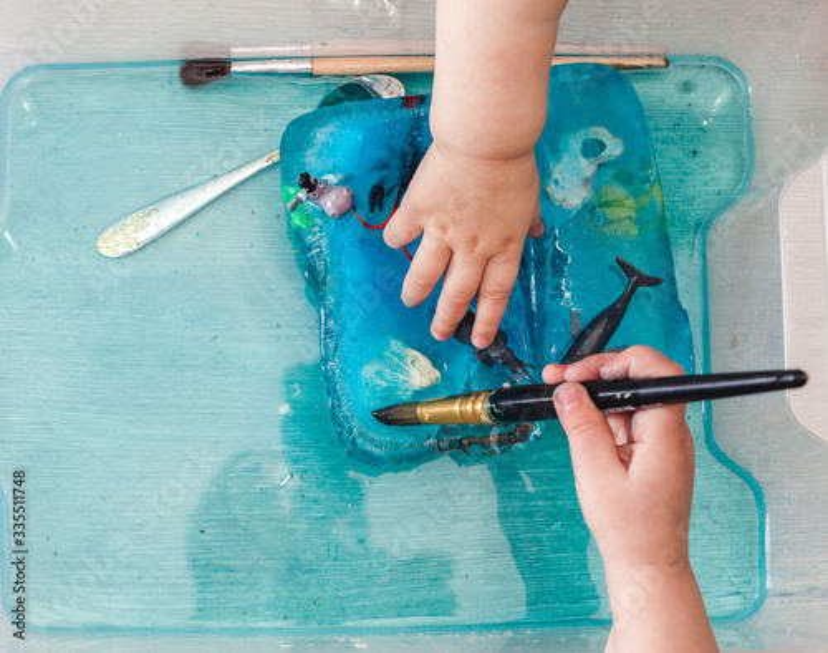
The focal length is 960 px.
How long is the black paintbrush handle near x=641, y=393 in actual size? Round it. roughly 0.15 m
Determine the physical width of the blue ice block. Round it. roughly 0.22 m
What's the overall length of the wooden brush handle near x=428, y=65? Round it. roughly 0.23 m
